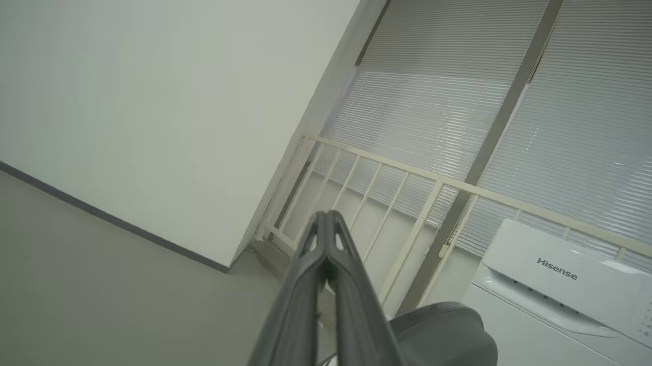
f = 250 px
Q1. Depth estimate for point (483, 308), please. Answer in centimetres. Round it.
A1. 43

